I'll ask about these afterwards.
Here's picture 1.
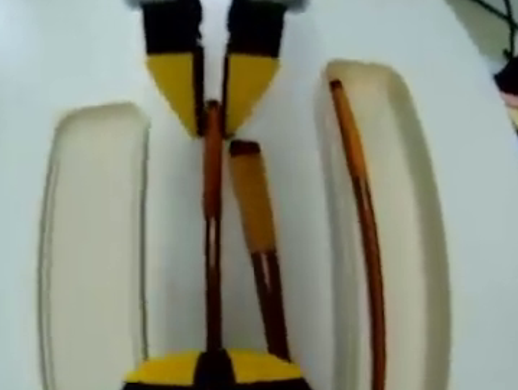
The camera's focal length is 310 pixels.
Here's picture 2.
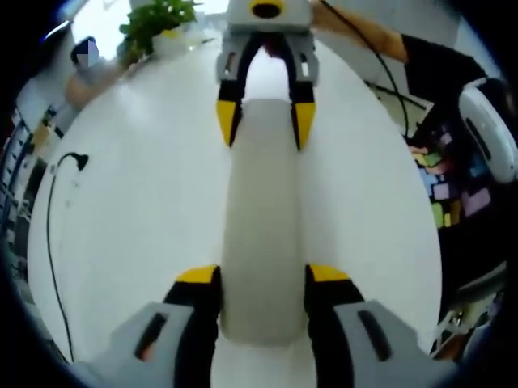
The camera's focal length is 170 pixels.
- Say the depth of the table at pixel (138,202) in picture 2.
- 15.3cm
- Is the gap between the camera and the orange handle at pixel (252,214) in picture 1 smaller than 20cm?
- yep
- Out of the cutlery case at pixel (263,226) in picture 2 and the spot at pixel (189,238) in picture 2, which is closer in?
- the cutlery case at pixel (263,226) in picture 2
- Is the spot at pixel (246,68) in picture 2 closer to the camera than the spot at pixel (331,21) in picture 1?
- yep
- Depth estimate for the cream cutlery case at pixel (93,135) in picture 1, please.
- 14.7cm
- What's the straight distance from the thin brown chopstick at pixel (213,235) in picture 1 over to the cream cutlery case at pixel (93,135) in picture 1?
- 9.0cm
